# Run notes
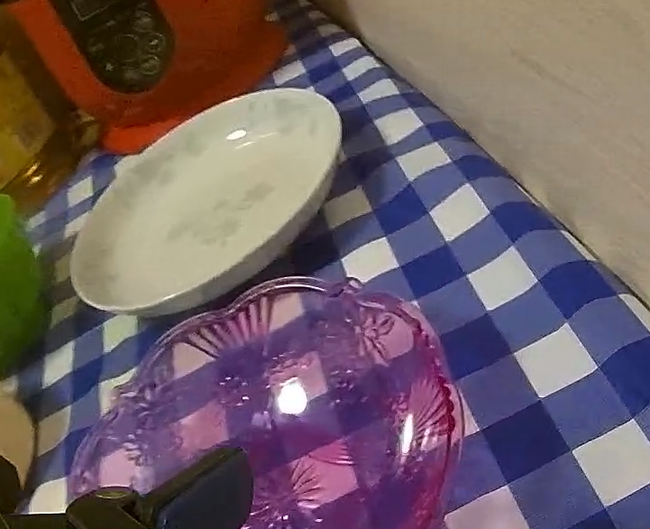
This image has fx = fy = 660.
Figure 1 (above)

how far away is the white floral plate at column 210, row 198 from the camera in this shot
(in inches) From where the picture was taken, the white floral plate at column 210, row 198 is about 18.3 in away.
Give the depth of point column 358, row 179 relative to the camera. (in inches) Point column 358, row 179 lies at roughly 16.4 in from the camera.
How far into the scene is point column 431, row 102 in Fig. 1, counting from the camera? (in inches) From the lens, point column 431, row 102 in Fig. 1 is about 18.2 in away.
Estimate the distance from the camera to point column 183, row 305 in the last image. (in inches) The z-distance from the camera to point column 183, row 305 in the last image is 14.6 in.
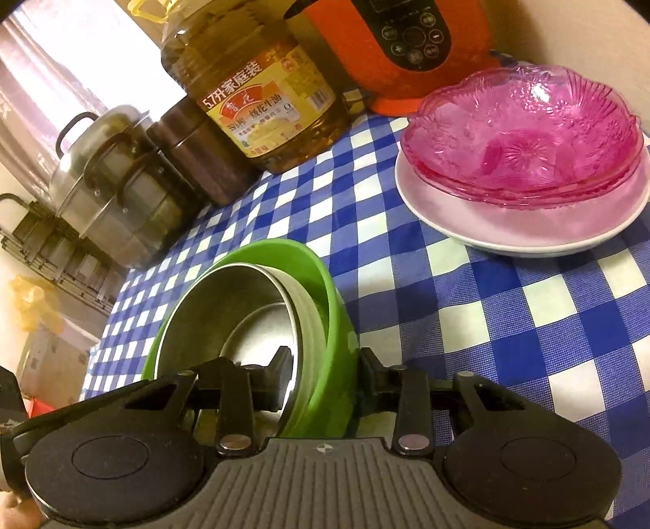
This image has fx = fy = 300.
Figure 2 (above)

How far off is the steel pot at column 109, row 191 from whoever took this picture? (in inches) The steel pot at column 109, row 191 has a depth from the camera of 15.6 in.
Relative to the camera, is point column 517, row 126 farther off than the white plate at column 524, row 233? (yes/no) yes
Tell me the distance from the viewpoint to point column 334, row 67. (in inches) The camera depth at point column 334, row 67 is 17.0 in.
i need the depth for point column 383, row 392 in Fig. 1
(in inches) The distance from the camera to point column 383, row 392 in Fig. 1 is 11.4 in.
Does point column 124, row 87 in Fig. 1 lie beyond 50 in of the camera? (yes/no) no
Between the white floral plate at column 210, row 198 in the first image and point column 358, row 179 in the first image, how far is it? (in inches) Going straight from point column 358, row 179 in the first image to the white floral plate at column 210, row 198 in the first image covers 4.4 in.
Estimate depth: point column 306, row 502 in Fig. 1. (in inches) The camera is separated from point column 306, row 502 in Fig. 1 by 10.6 in.
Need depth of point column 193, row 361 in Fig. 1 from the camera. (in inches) Point column 193, row 361 in Fig. 1 is at a depth of 14.2 in.
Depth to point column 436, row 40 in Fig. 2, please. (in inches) The z-distance from the camera to point column 436, row 40 in Fig. 2 is 8.7 in.
